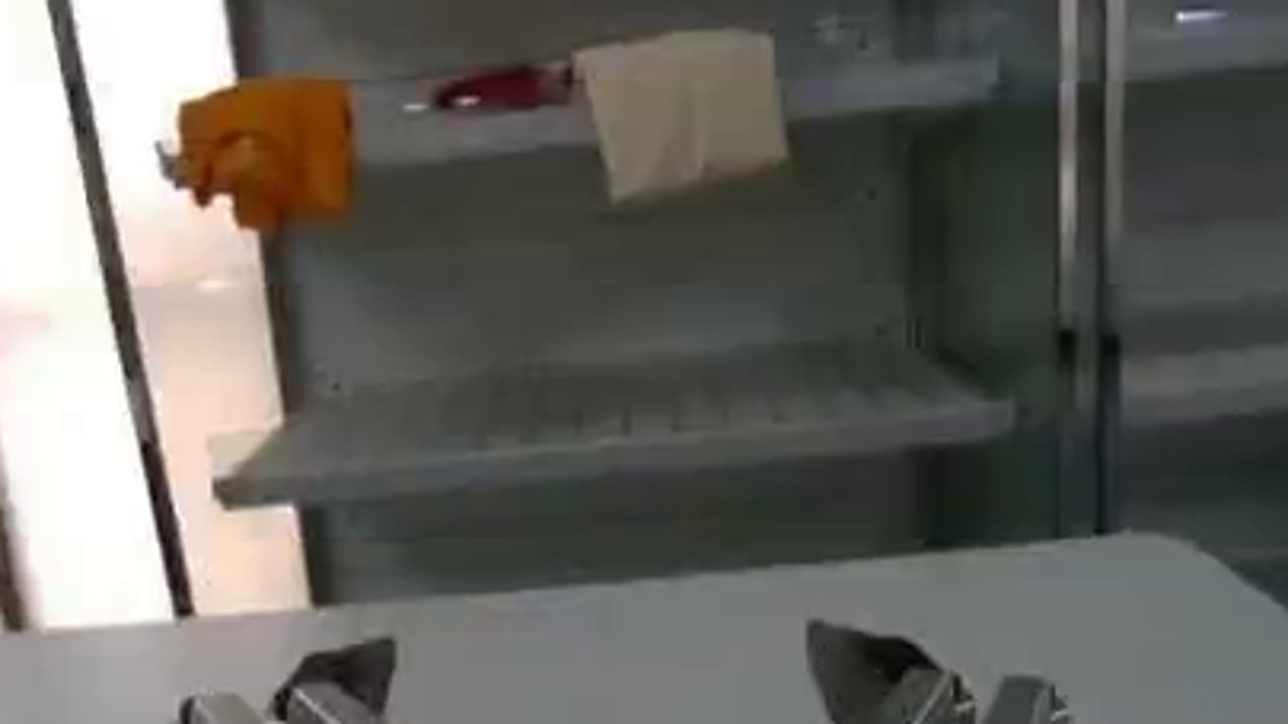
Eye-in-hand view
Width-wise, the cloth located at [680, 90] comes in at 19.0 centimetres.
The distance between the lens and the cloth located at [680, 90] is 109.2 centimetres.
